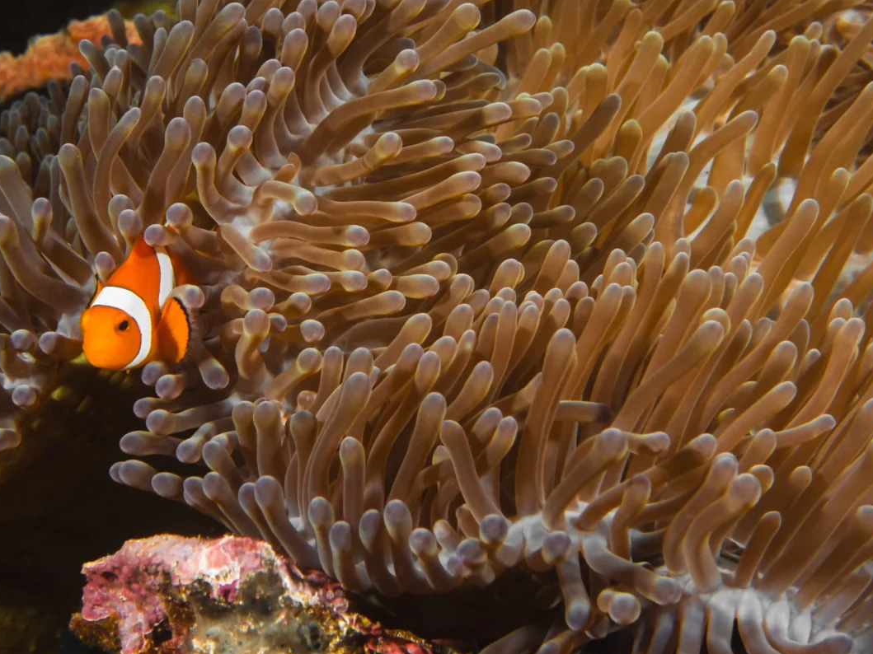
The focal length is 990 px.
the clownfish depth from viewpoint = 376 mm.
